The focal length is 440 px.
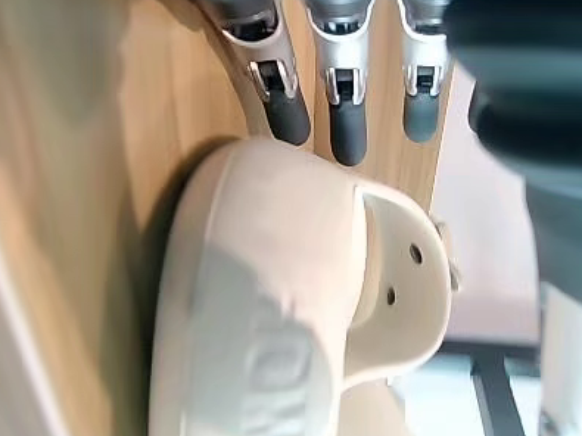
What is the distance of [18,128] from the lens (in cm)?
5.5

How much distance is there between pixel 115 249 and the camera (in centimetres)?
7.3

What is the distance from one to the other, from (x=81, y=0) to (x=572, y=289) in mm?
78

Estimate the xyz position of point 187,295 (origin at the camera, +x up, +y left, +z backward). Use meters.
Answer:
(-0.011, 0.015, -0.069)

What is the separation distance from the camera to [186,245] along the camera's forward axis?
2.76 inches

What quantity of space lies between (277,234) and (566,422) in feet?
0.203

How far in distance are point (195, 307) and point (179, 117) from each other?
3.7cm

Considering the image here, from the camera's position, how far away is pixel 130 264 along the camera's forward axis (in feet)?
0.247

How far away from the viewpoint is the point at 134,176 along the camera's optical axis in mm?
73

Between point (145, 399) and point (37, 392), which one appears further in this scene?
point (145, 399)

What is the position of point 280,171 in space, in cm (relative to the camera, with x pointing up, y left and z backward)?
(0.8, 0.2, -7.8)

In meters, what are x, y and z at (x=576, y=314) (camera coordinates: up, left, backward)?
(-0.016, -0.046, -0.065)

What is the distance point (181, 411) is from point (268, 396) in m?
0.014

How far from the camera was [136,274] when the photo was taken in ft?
0.250

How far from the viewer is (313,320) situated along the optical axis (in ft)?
0.238

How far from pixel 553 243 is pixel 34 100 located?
73mm

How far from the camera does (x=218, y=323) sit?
0.069m

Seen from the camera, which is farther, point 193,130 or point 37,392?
point 193,130

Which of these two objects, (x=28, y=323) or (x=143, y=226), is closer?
(x=28, y=323)

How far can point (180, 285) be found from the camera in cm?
6.9

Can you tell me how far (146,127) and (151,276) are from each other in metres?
0.023
